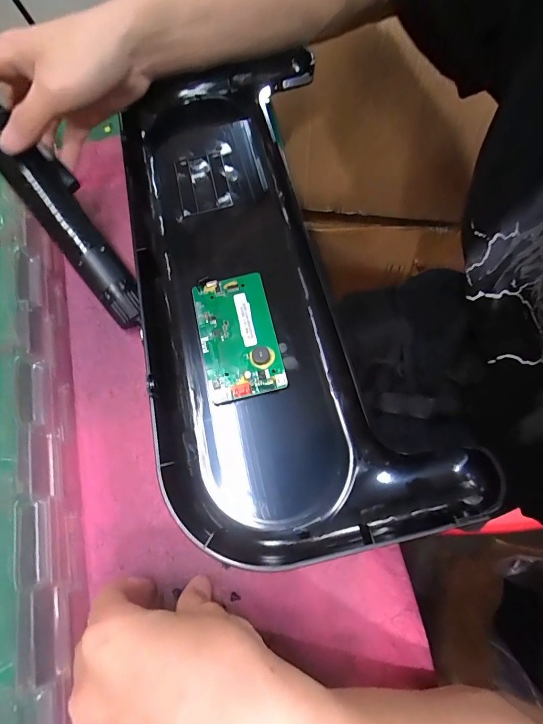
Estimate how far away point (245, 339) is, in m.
0.296
